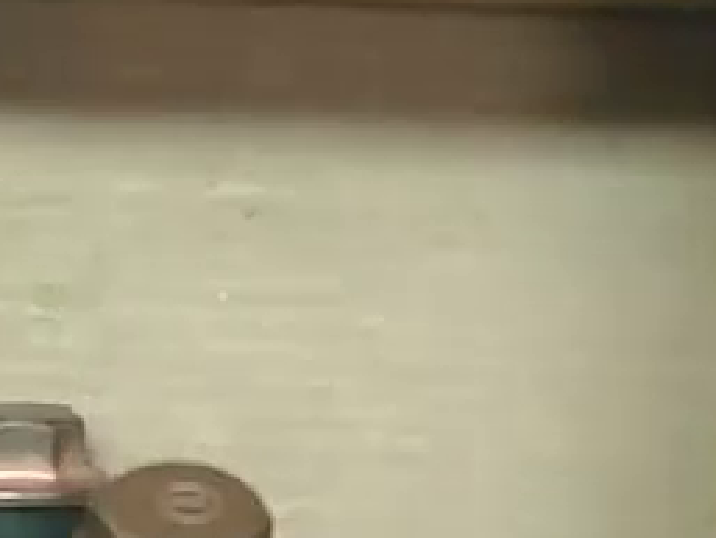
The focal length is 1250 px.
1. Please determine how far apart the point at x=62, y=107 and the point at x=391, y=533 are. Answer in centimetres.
Estimated: 7.1 centimetres.
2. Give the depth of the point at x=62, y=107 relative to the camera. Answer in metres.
I'd say 0.165 metres.
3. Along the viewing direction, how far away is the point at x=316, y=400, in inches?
About 6.6 inches from the camera.
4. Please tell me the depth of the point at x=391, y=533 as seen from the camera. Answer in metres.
It's about 0.168 metres away.
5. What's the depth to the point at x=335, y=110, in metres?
Estimated at 0.169 metres.
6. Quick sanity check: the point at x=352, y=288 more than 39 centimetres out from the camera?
no
